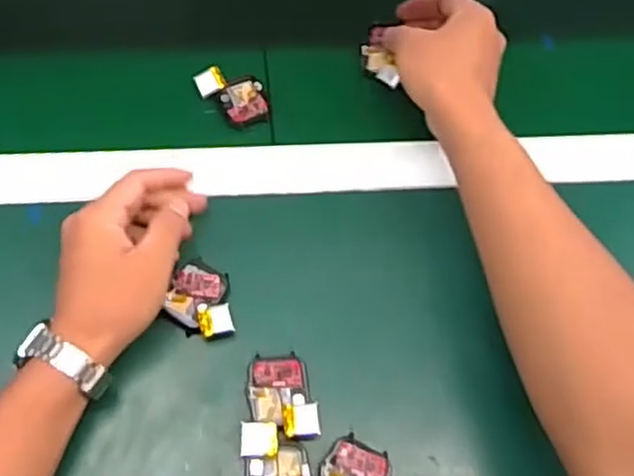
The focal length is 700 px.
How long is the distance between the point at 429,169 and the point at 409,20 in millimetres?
125

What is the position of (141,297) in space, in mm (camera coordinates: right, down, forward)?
(-105, 34, 412)

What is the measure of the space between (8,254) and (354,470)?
274 mm

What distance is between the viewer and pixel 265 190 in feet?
1.701

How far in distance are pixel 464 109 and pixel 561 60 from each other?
0.299 m

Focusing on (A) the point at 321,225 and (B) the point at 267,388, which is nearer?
(B) the point at 267,388

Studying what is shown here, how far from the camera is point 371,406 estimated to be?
18.79 inches

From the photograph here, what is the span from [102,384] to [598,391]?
0.272 metres

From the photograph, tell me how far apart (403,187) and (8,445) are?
1.019 feet

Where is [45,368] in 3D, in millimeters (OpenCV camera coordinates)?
(-156, 74, 396)

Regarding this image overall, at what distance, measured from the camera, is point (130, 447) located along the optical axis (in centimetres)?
43.4

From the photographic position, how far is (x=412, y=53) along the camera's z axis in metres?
0.501

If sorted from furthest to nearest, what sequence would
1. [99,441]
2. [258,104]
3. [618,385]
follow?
[258,104], [99,441], [618,385]

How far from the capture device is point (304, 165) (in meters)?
0.536

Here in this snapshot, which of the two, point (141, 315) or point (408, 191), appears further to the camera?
point (408, 191)

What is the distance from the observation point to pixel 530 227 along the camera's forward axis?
428 millimetres

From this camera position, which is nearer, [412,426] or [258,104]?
[412,426]

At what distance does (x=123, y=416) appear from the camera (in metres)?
0.441

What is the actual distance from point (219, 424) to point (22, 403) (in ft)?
0.406

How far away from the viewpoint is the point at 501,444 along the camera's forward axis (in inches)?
18.30

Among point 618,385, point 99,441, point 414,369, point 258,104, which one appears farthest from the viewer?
point 258,104

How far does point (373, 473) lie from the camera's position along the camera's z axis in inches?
17.37

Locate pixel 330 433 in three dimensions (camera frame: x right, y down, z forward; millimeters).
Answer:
(7, 121, 462)
